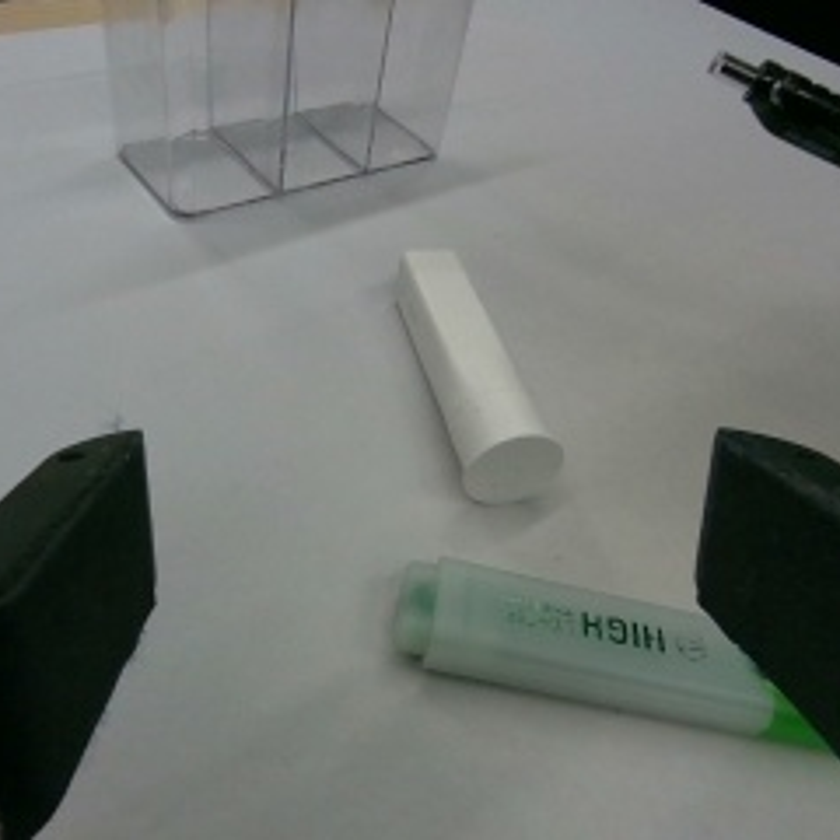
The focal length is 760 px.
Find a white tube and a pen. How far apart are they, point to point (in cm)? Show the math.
White tube: at (509, 453), depth ≈ 19.1 cm
Pen: at (817, 120), depth ≈ 18.9 cm
Gap in the image plane ≈ 11.4 cm
Depth gap = 19.1 - 18.9 = 0.2 cm
Straight-line distance = √(gap in the image plane² + depth gap²) = √(11.4² + 0.2²) = 11.4 cm
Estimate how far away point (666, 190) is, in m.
0.343
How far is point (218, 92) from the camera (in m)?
0.248
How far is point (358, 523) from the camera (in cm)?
19.5
